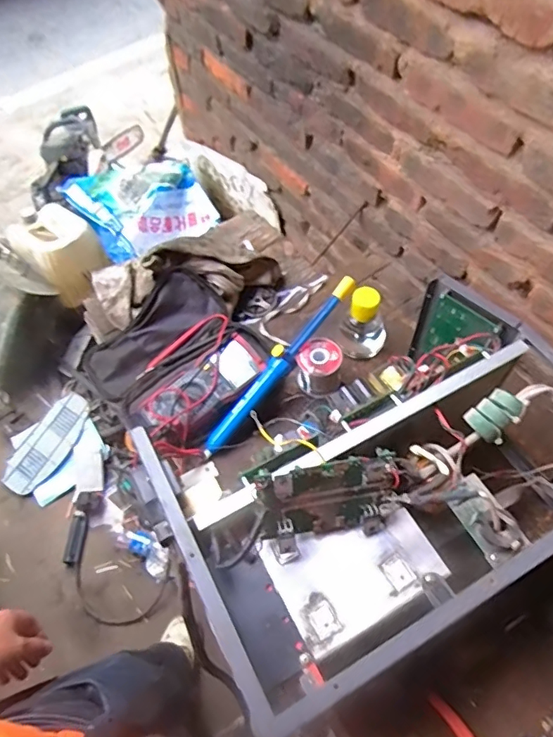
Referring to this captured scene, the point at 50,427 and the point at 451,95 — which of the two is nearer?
the point at 451,95

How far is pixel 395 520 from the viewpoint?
494mm

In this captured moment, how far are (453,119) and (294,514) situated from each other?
26.61 inches

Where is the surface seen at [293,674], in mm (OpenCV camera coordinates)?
(14, 256, 418)

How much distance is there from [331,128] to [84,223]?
1.015 meters

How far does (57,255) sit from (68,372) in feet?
1.354

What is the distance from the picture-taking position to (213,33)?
48.46 inches

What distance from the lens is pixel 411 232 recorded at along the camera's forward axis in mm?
1002

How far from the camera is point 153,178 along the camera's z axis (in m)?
1.587

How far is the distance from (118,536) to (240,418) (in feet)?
3.155

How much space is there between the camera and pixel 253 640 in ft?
1.420

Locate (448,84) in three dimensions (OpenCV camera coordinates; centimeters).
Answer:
(26.3, -43.4, 76.3)

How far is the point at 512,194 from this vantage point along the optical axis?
767mm

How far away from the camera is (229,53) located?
1.230 m

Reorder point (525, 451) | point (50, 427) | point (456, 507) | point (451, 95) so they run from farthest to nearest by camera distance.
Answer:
1. point (50, 427)
2. point (451, 95)
3. point (525, 451)
4. point (456, 507)

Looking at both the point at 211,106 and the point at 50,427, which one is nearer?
the point at 211,106

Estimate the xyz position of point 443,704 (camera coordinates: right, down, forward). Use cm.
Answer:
(17.6, 35.4, 52.5)

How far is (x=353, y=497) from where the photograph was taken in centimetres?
46.6

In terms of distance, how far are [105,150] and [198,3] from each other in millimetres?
906

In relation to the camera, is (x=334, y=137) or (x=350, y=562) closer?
(x=350, y=562)

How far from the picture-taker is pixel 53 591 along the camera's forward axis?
141.5cm

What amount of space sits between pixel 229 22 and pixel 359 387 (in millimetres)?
1055

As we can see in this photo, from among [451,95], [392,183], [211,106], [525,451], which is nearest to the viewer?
[525,451]
